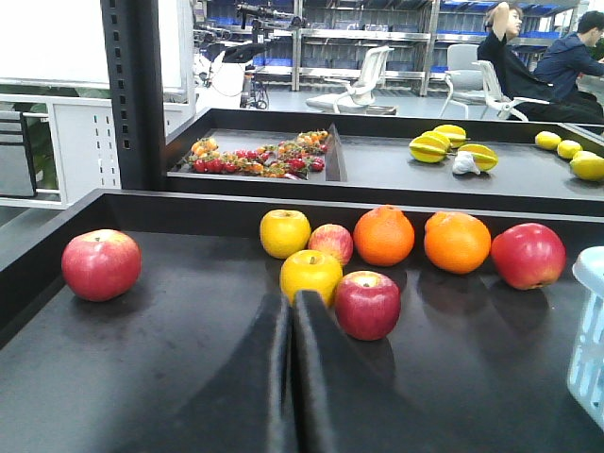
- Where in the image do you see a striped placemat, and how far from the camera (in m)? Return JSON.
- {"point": null, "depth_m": null}
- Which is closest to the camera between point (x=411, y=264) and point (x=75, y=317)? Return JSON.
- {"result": "point (x=75, y=317)"}
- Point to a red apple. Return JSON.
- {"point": [367, 304]}
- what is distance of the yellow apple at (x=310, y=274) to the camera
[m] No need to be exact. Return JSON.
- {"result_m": 0.58}
